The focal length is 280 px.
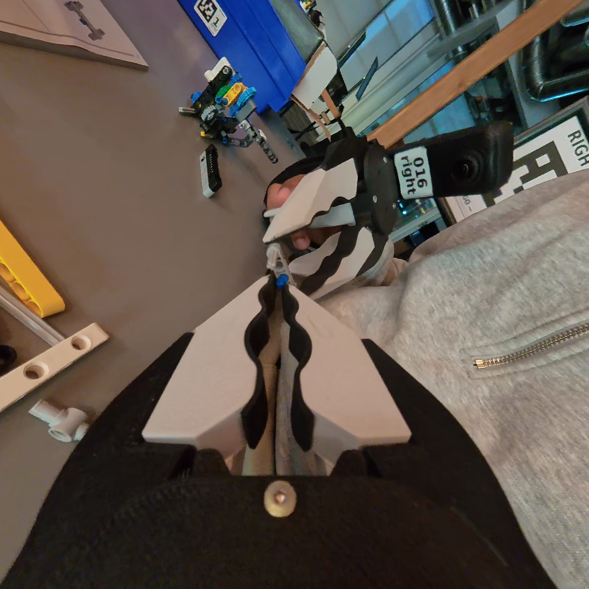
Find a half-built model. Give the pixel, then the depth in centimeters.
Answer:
[225,103], 27.1 centimeters

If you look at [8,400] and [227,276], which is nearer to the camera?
[8,400]

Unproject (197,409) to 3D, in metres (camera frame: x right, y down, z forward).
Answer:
(-0.025, 0.029, 0.068)

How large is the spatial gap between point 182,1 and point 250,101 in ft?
0.969

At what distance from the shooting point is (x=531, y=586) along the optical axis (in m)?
0.043

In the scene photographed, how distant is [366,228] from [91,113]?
198 mm

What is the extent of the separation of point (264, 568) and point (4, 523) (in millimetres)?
84

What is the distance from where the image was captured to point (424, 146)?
0.737ft

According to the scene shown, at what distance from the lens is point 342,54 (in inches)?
104.76

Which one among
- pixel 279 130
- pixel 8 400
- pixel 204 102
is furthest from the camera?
pixel 279 130

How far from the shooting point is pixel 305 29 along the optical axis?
0.454 metres

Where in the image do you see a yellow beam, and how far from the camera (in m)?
(7, 253), 0.095 m

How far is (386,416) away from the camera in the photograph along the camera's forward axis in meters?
0.068

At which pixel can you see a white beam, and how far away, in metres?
(28, 372), 0.089 metres

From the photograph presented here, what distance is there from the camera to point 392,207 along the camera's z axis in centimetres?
25.4

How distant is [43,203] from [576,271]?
315 mm

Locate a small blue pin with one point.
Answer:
(281, 282)

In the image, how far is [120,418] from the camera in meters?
0.065

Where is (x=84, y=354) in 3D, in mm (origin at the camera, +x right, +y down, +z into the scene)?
(-79, 23, 101)

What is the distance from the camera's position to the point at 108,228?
14.2 centimetres

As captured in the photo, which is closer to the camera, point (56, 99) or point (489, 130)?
point (56, 99)
